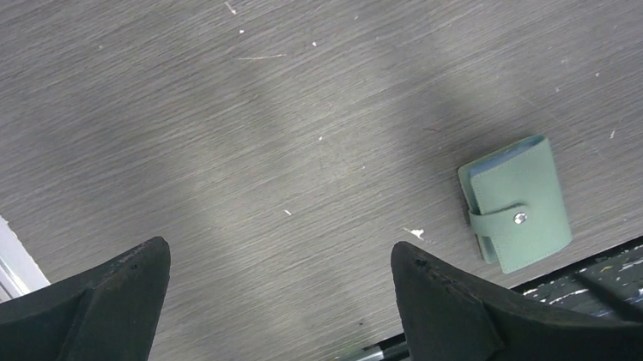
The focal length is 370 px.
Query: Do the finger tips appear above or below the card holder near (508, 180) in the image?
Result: below
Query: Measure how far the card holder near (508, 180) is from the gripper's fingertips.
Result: 9.7 inches
